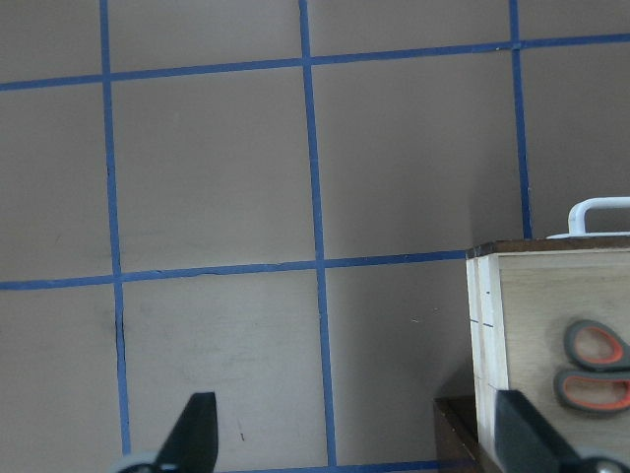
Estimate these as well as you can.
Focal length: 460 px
Give the straight-line distance between the scissors and the tool tip. Around 13.2 inches to the scissors.
